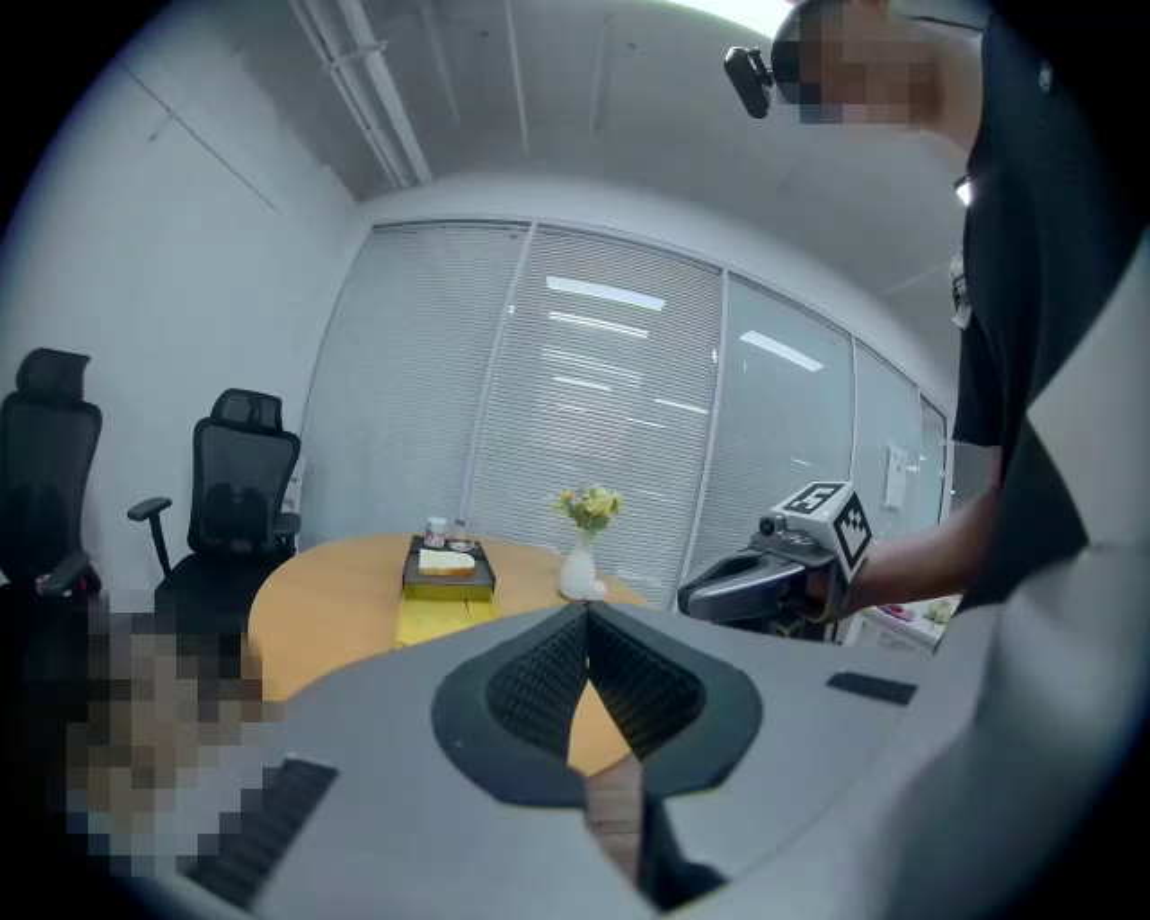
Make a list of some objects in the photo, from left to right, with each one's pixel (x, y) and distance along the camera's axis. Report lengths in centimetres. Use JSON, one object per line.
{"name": "yellow box", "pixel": [421, 619], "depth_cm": 45.8}
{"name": "bread slice", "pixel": [430, 561], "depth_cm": 57.5}
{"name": "small white jar", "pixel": [435, 527], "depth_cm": 67.9}
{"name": "black tray", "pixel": [484, 575], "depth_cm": 61.2}
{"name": "white vase", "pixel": [577, 581], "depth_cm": 71.4}
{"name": "yellow flower bouquet", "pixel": [592, 509], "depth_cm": 75.3}

